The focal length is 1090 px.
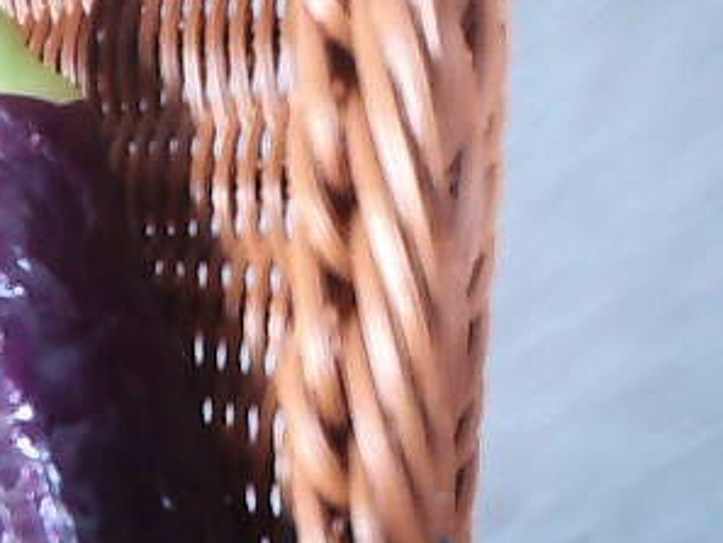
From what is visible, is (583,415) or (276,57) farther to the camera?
(583,415)

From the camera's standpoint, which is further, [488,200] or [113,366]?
[113,366]

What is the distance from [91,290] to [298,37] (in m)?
0.07

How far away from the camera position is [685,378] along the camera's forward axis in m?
0.33

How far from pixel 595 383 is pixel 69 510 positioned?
22.7 centimetres

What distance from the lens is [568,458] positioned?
1.121 ft

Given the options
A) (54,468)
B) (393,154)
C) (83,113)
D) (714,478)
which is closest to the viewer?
(393,154)

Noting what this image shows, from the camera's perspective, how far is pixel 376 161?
0.10 meters

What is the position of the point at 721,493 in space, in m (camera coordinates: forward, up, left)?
(0.320, -0.065, -0.106)

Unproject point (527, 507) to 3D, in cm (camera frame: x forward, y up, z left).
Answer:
(34.3, -7.5, -5.2)

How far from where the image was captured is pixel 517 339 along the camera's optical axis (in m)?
0.36

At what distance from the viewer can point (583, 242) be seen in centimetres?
36.0

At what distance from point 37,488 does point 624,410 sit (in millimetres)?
228

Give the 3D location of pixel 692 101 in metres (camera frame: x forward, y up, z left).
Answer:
(0.359, 0.055, -0.107)

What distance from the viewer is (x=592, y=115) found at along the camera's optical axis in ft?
1.22

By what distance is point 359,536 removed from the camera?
0.10 metres

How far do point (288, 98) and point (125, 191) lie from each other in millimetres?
38

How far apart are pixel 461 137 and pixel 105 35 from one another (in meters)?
0.12

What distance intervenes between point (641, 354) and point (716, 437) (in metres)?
0.03

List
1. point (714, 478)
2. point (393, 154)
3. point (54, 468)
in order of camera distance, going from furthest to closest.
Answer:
point (714, 478)
point (54, 468)
point (393, 154)

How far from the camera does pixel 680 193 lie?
0.35 m

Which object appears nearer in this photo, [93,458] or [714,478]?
[93,458]

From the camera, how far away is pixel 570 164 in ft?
1.22
